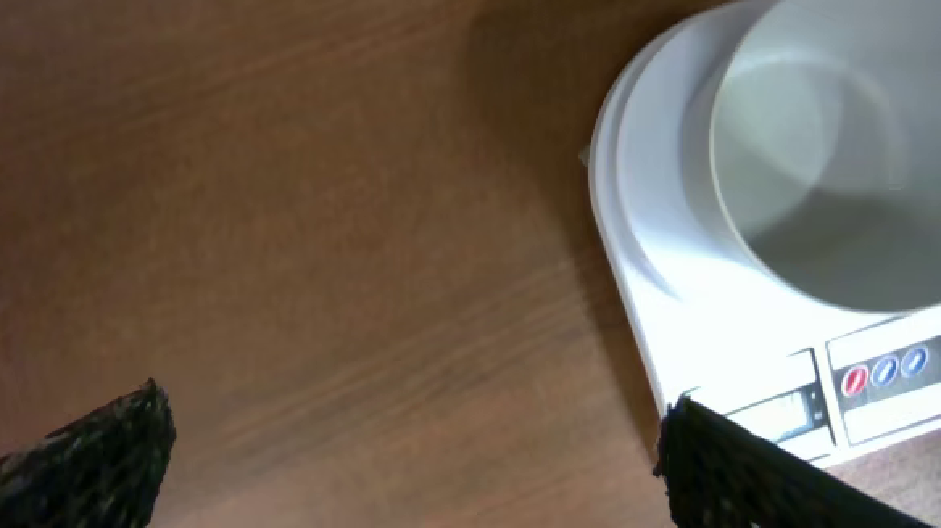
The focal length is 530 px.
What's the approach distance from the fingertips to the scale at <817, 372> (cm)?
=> Estimated 12.1 cm.
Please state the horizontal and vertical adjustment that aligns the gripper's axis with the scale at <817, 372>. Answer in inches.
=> Go 7.3 in to the right and 3.6 in down.
